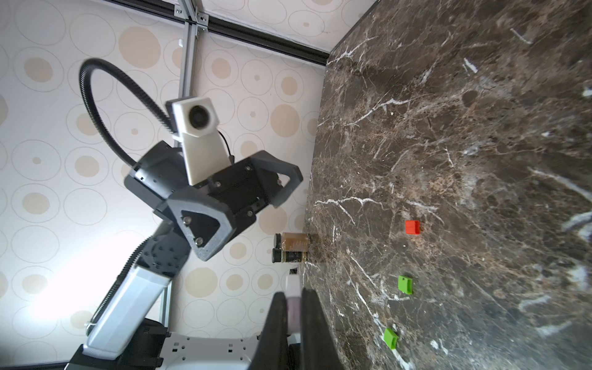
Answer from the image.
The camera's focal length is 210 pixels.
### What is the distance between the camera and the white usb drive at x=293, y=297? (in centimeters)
8.8 centimetres.

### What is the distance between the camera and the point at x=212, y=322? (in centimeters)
74.8 centimetres.

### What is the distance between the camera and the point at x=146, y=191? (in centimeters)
25.9 centimetres.

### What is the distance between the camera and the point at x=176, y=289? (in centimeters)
69.9 centimetres.

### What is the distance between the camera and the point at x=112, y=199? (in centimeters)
61.8 centimetres.

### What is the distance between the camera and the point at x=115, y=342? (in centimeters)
30.5 centimetres.

